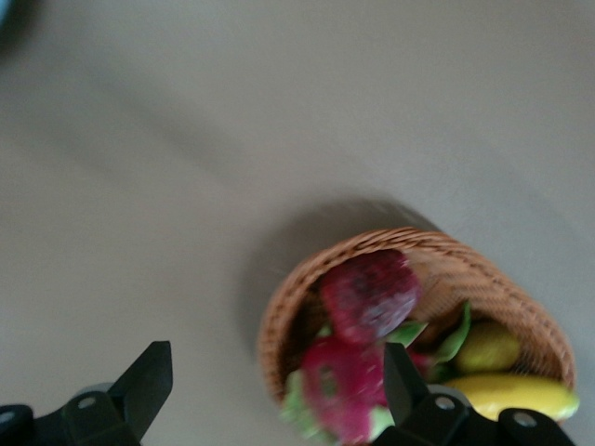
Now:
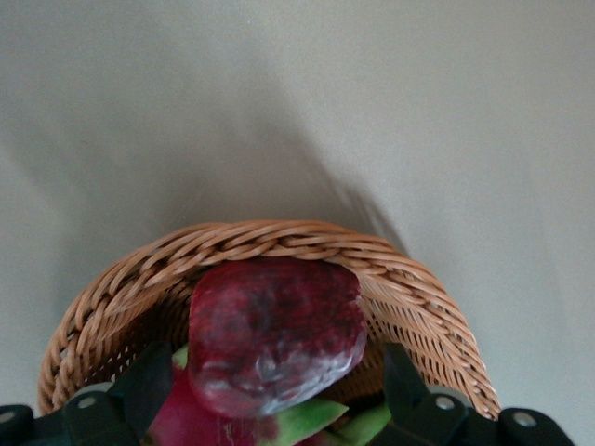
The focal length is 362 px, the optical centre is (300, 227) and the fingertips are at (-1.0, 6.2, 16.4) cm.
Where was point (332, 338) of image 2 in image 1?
[399, 286]
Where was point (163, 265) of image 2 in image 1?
[300, 282]
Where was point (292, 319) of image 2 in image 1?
[376, 282]
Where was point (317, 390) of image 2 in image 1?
[403, 316]
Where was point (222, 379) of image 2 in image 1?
[352, 324]
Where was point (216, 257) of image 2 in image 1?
[326, 268]
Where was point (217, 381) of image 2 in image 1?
[349, 326]
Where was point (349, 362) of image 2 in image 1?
[414, 296]
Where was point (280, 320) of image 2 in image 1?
[369, 285]
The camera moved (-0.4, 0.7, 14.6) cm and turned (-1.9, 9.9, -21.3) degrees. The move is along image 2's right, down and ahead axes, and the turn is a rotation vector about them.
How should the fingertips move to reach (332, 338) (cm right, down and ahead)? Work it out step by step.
Same point in image 1: (399, 286)
Lens distortion: small
Corrected for the turn = (399, 286) rotated by (1.9, -9.9, 21.3) degrees = (310, 292)
Disparity in y = 292 - 338 = -46 px
Pixels from centre = 292 - 227 = 65 px
Depth = (focal length * move down - pixels from centre * move ahead) / disparity = (362 * 0.7 - 65 * 14.6) / (-46) = (253.4 - 949) / (-46) = -695.6 / (-46) = 15.1 cm
Right of the camera = (x - centre x) * depth / focal length = (332 - 300) * 15.1 / 362 = 1.3 cm
Down from the camera = (y - centre y) * depth / focal length = (338 - 227) * 15.1 / 362 = 4.6 cm
From the fingertips = (right, down, depth) - fingertips = (1.3, 4.6, 15.1) - (-1.0, 6.2, 16.4) = (2.3, -1.6, -1.3) cm
Between the fingers? maybe
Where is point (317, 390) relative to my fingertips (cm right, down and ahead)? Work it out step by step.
Same point in image 1: (403, 316)
Lens distortion: small
Corrected for the turn = (403, 316) rotated by (1.9, -9.9, 21.3) degrees = (303, 320)
Disparity in y = 320 - 390 = -70 px
Pixels from centre = 320 - 227 = 93 px
Depth = (focal length * move down - pixels from centre * move ahead) / disparity = (362 * 0.7 - 93 * 14.6) / (-70) = (253.4 - 1357.8) / (-70) = -1104.4 / (-70) = 15.8 cm
Right of the camera = (x - centre x) * depth / focal length = (317 - 300) * 15.8 / 362 = 0.7 cm
Down from the camera = (y - centre y) * depth / focal length = (390 - 227) * 15.8 / 362 = 7.1 cm
From the fingertips = (right, down, depth) - fingertips = (0.7, 7.1, 15.8) - (-1.0, 6.2, 16.4) = (1.7, 0.9, -0.6) cm
Between the fingers? maybe
